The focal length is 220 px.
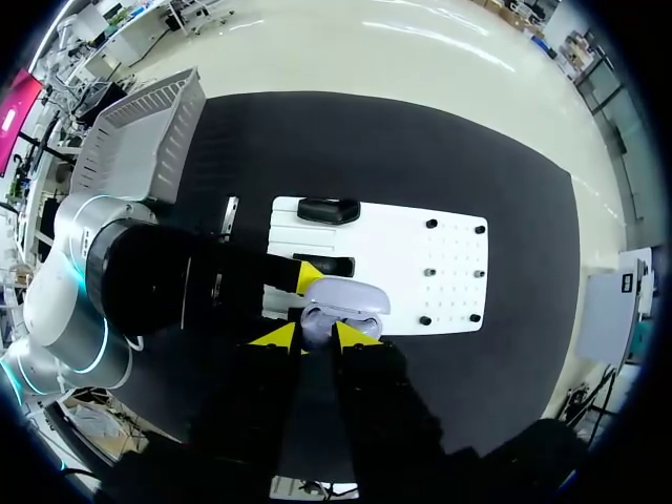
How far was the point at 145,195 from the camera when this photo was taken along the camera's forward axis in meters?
0.20

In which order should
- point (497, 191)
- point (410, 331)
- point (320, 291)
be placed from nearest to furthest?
point (320, 291) → point (410, 331) → point (497, 191)

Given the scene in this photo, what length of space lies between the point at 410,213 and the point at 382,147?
0.328ft

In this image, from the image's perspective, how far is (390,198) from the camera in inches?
10.53

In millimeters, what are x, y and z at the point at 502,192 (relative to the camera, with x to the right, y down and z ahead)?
(289, -85, 266)

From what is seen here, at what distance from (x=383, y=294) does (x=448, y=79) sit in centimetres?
34.7

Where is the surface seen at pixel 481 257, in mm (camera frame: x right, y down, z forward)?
(218, 17, 251)

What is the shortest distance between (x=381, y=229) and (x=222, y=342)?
0.823 ft

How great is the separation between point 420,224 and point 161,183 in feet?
1.14

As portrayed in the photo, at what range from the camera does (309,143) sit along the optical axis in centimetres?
28.0

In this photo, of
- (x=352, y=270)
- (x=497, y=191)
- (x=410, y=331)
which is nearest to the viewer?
(x=352, y=270)

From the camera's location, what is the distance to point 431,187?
26.8cm

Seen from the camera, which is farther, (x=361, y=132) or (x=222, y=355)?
(x=361, y=132)

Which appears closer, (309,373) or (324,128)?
(309,373)

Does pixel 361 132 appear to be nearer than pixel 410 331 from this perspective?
No

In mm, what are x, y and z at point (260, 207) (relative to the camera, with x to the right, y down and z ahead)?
(-79, -48, 271)

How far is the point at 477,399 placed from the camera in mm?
228

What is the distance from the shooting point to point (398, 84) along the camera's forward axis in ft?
0.89

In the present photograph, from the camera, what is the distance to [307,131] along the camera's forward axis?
0.28 meters

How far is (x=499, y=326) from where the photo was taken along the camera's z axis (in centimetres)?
24.2

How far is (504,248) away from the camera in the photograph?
25.6 cm

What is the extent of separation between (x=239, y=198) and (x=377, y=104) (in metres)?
0.25

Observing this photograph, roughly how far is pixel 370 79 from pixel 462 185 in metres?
0.21
